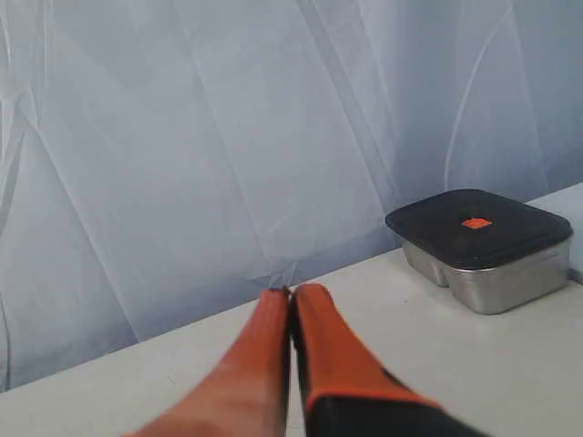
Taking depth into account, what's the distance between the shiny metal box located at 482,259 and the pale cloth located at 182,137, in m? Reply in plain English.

The actual distance between the shiny metal box located at 482,259 and the pale cloth located at 182,137 is close to 0.447 m.

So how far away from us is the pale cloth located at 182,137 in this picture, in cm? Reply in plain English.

The camera sees the pale cloth located at 182,137 at a depth of 67.9 cm.

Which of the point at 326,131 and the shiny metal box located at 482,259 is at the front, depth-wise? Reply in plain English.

Between the point at 326,131 and the shiny metal box located at 482,259, the one that comes first in depth is the shiny metal box located at 482,259.

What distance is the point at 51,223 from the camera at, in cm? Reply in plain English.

The z-distance from the camera to the point at 51,223 is 69.2 cm.

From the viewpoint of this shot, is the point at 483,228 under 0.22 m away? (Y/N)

N

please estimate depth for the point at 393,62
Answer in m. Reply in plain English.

From the viewpoint of this photo, the point at 393,62 is 0.687 m away.

